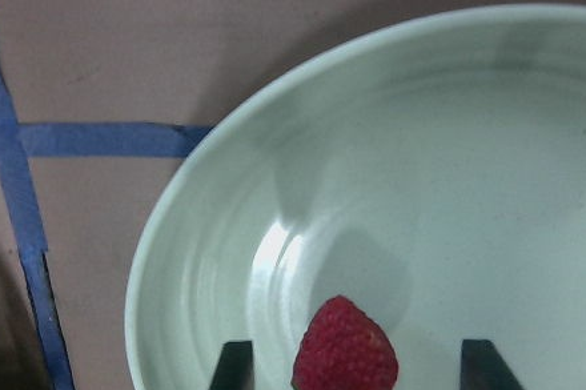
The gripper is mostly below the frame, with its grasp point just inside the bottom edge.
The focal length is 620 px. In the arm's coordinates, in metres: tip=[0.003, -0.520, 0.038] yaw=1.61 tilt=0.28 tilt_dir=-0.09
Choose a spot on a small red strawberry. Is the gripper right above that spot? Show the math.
Small red strawberry: pixel (346, 366)
Going straight down, the gripper lands at: (358, 337)
Gap right in the image ≈ -0.003 m
Gap up in the image ≈ -0.006 m
Image right, in the arm's axes = (cos(yaw), sin(yaw)) = (cos(1.61), sin(1.61)) = (-0.039, 0.999)
Image up, in the arm's axes = (-sin(yaw), cos(yaw)) = (-0.999, -0.039)
Move = gap right × image right + gap up × image up = -0.003 × (-0.039, 0.999) + (-0.006) × (-0.999, -0.039) = (0.006, -0.003) m
Goal = tip + move = (0.003, -0.520) + (0.006, -0.003) = (0.009, -0.523) m
Distance to move = √(0.006² + (-0.003)²) = 0.007 m
Lined up (within 0.02 m)? 0.007 < 0.02, so yes
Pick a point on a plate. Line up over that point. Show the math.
Plate: pixel (500, 173)
Going straight down, the gripper lands at: (358, 337)
Gap right in the image ≈ 0.038 m
Gap up in the image ≈ 0.042 m
Image right, in the arm's axes = (cos(yaw), sin(yaw)) = (cos(1.61), sin(1.61)) = (-0.039, 0.999)
Image up, in the arm's axes = (-sin(yaw), cos(yaw)) = (-0.999, -0.039)
Move = gap right × image right + gap up × image up = 0.038 × (-0.039, 0.999) + 0.042 × (-0.999, -0.039) = (-0.043, 0.036) m
Goal = tip + move = (0.003, -0.520) + (-0.043, 0.036) = (-0.040, -0.484) m
Distance to move = √((-0.043)² + 0.036²) = 0.056 m
Lined up to begin with (within 0.02 m)? 0.056 ≥ 0.02, so no
